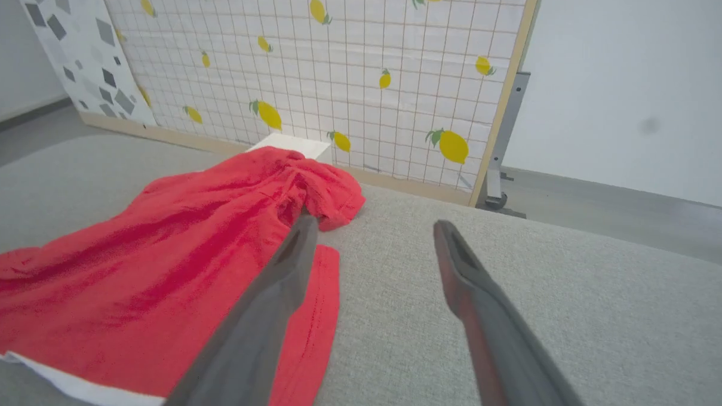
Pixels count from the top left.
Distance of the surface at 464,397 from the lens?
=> 18.5 centimetres
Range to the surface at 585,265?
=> 28.2 centimetres
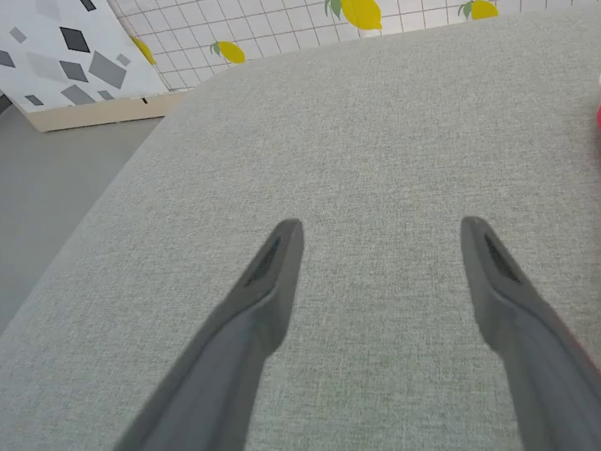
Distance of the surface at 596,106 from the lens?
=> 20.5 centimetres
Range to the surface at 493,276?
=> 8.2 centimetres
